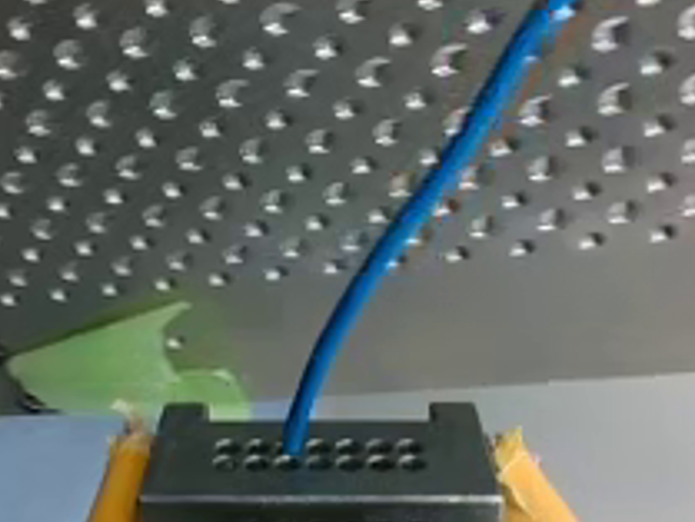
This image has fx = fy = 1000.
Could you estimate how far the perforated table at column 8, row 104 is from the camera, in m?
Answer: 0.294 meters
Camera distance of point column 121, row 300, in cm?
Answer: 35.3 centimeters
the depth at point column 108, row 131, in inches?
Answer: 11.7 inches
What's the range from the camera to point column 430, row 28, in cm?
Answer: 26.3 centimeters
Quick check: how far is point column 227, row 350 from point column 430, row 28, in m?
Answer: 0.153 meters
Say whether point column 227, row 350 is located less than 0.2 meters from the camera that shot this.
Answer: no
